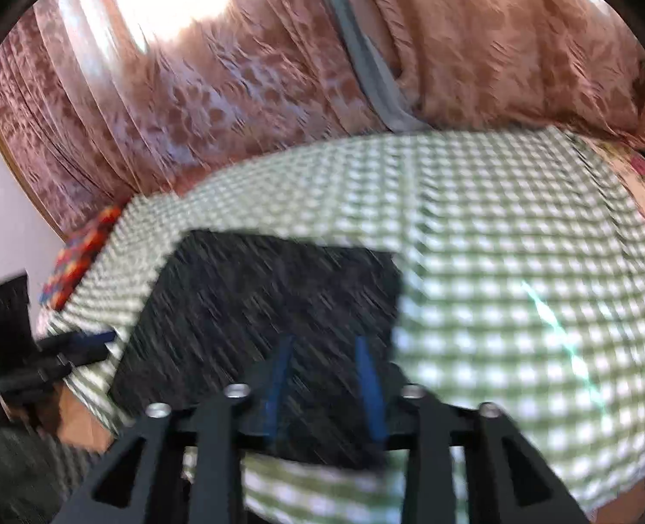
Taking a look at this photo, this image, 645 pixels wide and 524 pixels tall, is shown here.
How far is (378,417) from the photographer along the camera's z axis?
69 millimetres

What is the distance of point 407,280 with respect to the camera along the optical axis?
239 mm

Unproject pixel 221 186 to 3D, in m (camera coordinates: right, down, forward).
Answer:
(-0.212, -0.162, 0.521)

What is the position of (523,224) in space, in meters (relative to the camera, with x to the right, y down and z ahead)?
(0.237, -0.048, 0.246)

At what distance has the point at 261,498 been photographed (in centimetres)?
14.5

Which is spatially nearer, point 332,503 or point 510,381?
point 332,503

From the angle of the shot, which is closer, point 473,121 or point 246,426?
point 246,426

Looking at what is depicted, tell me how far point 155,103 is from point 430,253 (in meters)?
0.635

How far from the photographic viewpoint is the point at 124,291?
399mm

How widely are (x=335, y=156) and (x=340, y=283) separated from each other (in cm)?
29.6

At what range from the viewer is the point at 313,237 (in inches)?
12.90

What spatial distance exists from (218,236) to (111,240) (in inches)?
21.88

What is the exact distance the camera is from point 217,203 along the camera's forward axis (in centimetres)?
47.4

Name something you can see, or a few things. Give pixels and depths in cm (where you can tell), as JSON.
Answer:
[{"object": "red patterned cushion", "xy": [84, 256]}, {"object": "pants", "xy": [274, 299], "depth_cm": 25.3}]

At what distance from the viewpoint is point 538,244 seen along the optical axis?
0.223 metres

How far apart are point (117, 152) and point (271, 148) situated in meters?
0.484

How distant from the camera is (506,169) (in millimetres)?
314

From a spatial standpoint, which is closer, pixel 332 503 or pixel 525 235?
pixel 332 503
